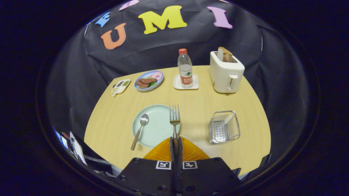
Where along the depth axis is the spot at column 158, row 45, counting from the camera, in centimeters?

56.3 centimeters

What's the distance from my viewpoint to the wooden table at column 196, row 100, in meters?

0.403 meters

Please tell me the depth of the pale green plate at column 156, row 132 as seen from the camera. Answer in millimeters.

323 millimeters

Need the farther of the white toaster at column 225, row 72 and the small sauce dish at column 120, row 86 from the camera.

the small sauce dish

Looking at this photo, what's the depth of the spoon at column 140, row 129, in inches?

12.4 inches

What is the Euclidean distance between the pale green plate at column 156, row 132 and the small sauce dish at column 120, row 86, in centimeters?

52.0 centimeters

